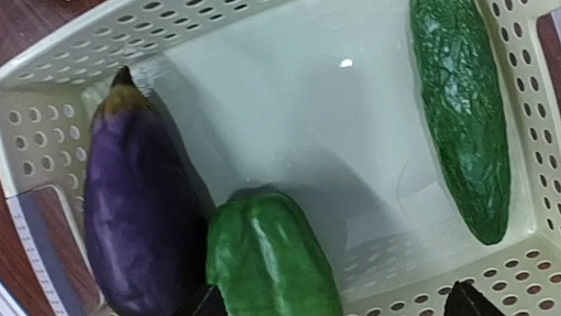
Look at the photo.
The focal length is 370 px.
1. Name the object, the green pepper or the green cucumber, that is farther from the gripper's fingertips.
the green cucumber
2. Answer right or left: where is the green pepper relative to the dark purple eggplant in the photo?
right
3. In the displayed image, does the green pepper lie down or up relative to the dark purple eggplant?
down
